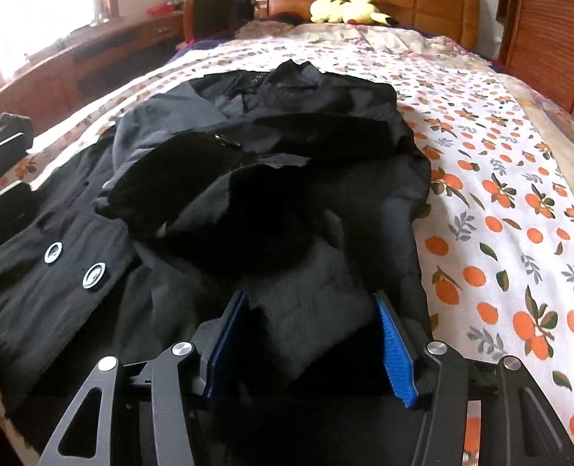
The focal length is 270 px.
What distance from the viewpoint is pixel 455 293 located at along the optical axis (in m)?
0.15

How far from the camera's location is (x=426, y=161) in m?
0.25

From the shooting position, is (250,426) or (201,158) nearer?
(250,426)

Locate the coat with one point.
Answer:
[267, 203]

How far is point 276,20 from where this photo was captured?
1290 mm

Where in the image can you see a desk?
(92, 46)

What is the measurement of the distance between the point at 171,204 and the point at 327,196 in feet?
0.40

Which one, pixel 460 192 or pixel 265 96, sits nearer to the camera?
pixel 460 192

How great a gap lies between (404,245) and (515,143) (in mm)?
368

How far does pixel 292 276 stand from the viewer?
123 mm

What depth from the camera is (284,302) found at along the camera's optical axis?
0.377 ft

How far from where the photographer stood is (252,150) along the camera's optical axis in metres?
0.22

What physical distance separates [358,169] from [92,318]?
25.1 cm

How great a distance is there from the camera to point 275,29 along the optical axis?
120.8 cm

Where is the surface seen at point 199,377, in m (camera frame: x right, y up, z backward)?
(-0.026, -0.041, -0.066)

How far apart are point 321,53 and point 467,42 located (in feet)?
4.15

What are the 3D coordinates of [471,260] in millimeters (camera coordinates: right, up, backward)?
(148, -23, -178)

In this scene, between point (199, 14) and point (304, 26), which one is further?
point (304, 26)

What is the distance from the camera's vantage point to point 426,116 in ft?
1.20
